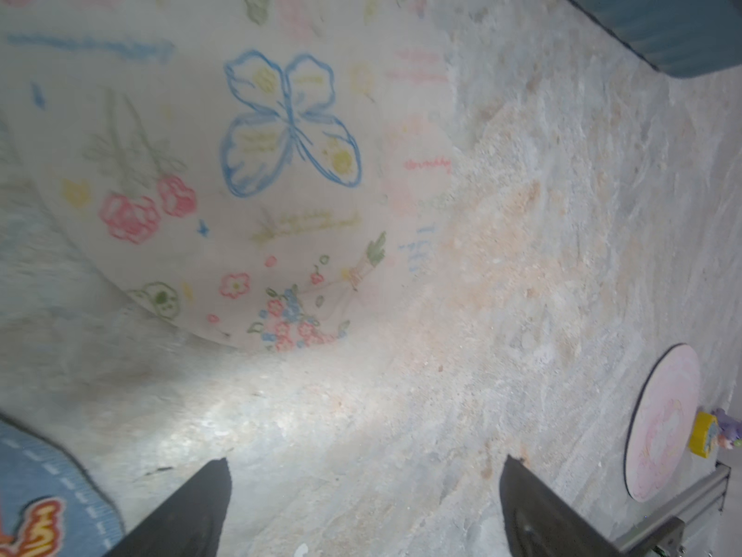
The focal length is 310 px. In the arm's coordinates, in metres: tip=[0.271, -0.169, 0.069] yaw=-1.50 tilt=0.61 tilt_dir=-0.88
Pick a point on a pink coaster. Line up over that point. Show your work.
Pink coaster: pixel (662, 424)
Spot straight below the gripper: (308, 386)
Gap right in the picture ≈ 0.415 m
Gap up in the picture ≈ -0.132 m
Picture right, in the arm's axes = (cos(yaw), sin(yaw)) = (cos(-1.50), sin(-1.50)) = (0.071, -0.997)
Picture up, in the arm's axes = (-sin(yaw), cos(yaw)) = (0.997, 0.071)
Move = gap right × picture right + gap up × picture up = 0.415 × (0.071, -0.997) + (-0.132) × (0.997, 0.071) = (-0.102, -0.423) m
Goal = tip + move = (0.271, -0.169) + (-0.102, -0.423) = (0.169, -0.592) m
Length of the move = √((-0.102)² + (-0.423)²) = 0.435 m
Lined up before moving (within 0.02 m)? 0.435 ≥ 0.02, so no
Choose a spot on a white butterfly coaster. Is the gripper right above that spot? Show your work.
White butterfly coaster: pixel (271, 168)
Spot straight below the gripper: (308, 386)
Gap right in the picture ≈ -0.015 m
Gap up in the picture ≈ 0.090 m
Picture right, in the arm's axes = (cos(yaw), sin(yaw)) = (cos(-1.50), sin(-1.50)) = (0.071, -0.997)
Picture up, in the arm's axes = (-sin(yaw), cos(yaw)) = (0.997, 0.071)
Move = gap right × picture right + gap up × picture up = -0.015 × (0.071, -0.997) + 0.090 × (0.997, 0.071) = (0.089, 0.021) m
Goal = tip + move = (0.271, -0.169) + (0.089, 0.021) = (0.360, -0.148) m
Length of the move = √(0.089² + 0.021²) = 0.091 m
Lined up (within 0.02 m)? 0.091 ≥ 0.02, so no
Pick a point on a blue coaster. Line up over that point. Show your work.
Blue coaster: pixel (5, 472)
Spot straight below the gripper: (308, 386)
Gap right in the picture ≈ -0.101 m
Gap up in the picture ≈ -0.006 m
Picture right, in the arm's axes = (cos(yaw), sin(yaw)) = (cos(-1.50), sin(-1.50)) = (0.071, -0.997)
Picture up, in the arm's axes = (-sin(yaw), cos(yaw)) = (0.997, 0.071)
Move = gap right × picture right + gap up × picture up = -0.101 × (0.071, -0.997) + (-0.006) × (0.997, 0.071) = (-0.013, 0.100) m
Goal = tip + move = (0.271, -0.169) + (-0.013, 0.100) = (0.258, -0.069) m
Length of the move = √((-0.013)² + 0.100²) = 0.101 m
Lined up before moving (within 0.02 m)? 0.101 ≥ 0.02, so no
